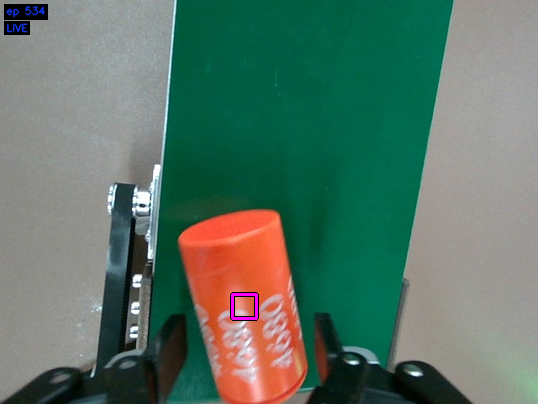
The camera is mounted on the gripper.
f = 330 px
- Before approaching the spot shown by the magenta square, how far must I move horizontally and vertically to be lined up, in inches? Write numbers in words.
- left: zero inches, up: one inch
